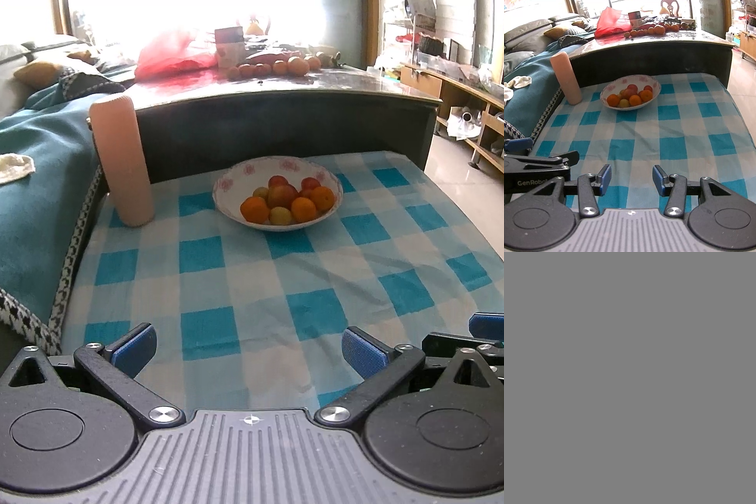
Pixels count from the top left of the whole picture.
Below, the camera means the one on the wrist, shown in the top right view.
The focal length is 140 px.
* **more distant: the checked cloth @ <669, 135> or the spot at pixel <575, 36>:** spot at pixel <575, 36>
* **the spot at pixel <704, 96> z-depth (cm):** 37.8
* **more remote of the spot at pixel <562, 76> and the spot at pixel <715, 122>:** spot at pixel <562, 76>
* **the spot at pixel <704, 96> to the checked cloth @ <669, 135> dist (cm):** 18.3
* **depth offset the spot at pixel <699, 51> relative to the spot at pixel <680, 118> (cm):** 5.8
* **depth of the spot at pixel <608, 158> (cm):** 30.1
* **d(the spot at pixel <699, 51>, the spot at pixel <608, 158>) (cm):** 43.1
